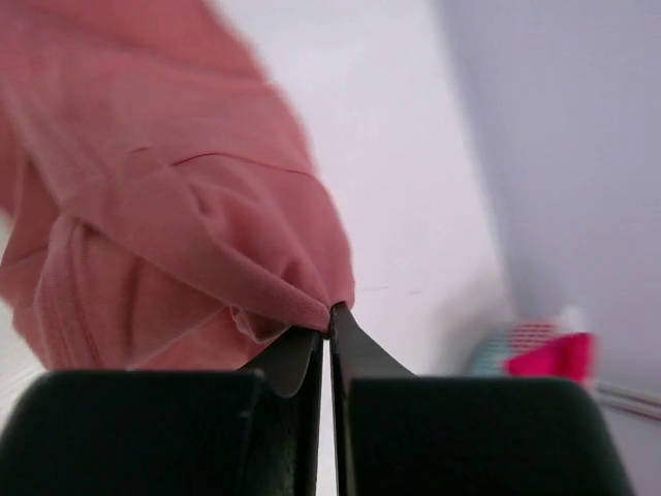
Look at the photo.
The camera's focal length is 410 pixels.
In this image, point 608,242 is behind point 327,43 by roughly 11.9 centimeters.
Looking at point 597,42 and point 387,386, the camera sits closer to point 387,386.
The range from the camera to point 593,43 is 42.1 centimeters.
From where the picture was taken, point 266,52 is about 36.0 centimeters away.
